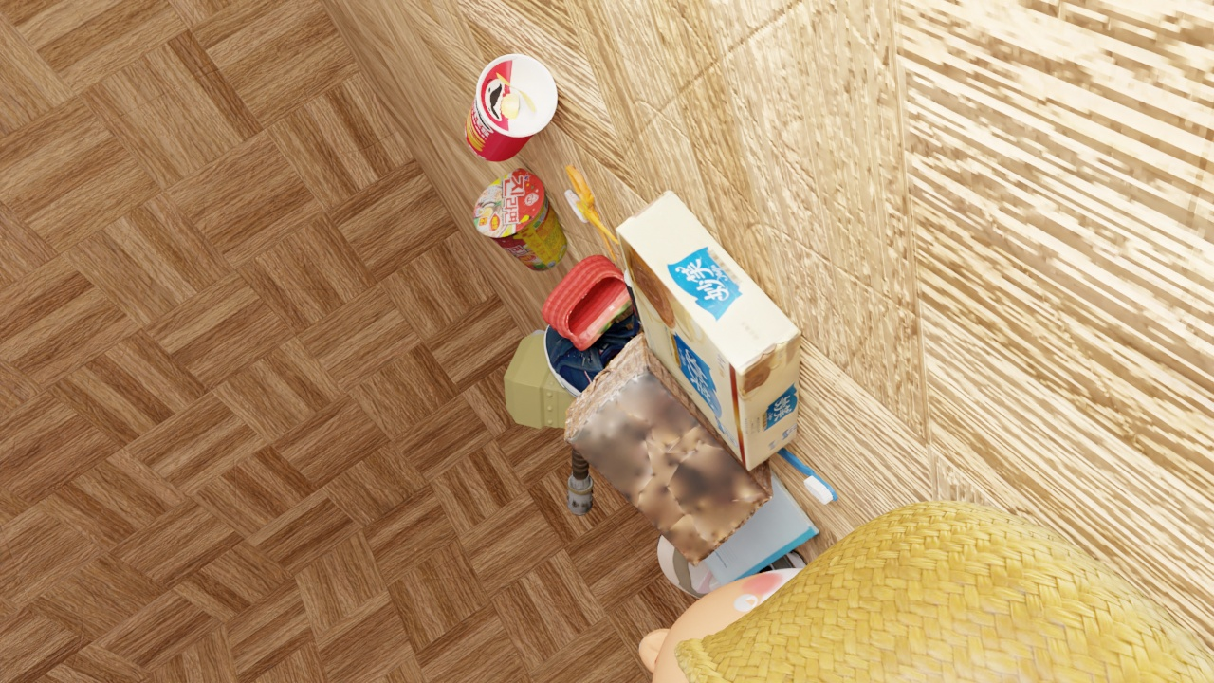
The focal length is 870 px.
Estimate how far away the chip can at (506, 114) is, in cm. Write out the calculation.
Opposite edges: (510, 53), (510, 158)
Physical span across the view ≈ 10.2 cm
Span in pixels = 158 - 53 = 105 px
Distance from the camera = focal length · physical span / span in pixels = 870 · 10.2 / 105 = 84.5 cm
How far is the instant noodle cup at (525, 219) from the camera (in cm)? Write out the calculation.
Opposite edges: (481, 193), (566, 252)
Physical span across the view ≈ 13.5 cm
Span in pixels = √((566 - 481)² + (252 - 193)²) = 103 px
Distance from the camera = focal length · physical span / span in pixels = 870 · 13.5 / 103 = 114.0 cm
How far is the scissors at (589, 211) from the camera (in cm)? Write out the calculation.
Opposite edges: (566, 166), (619, 266)
Physical span across the view ≈ 12.0 cm
Span in pixels = √((619 - 566)² + (266 - 166)²) = 113 px
Distance from the camera = focal length · physical span / span in pixels = 870 · 12.0 / 113 = 92.4 cm
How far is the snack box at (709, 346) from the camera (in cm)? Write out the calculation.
Opposite edges: (624, 221), (795, 433)
Physical span across the view ≈ 21.7 cm
Span in pixels = √((795 - 624)² + (433 - 221)²) = 272 px
Distance from the camera = focal length · physical span / span in pixels = 870 · 21.7 / 272 = 69.4 cm
